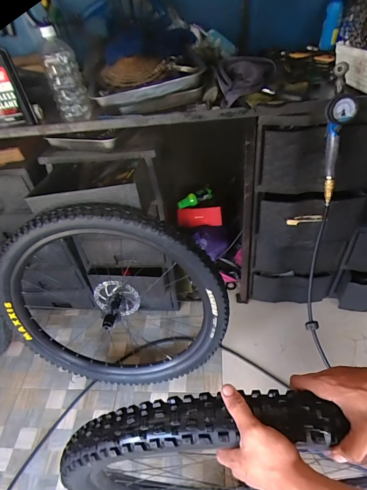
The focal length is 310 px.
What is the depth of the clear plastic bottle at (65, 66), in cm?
76.9
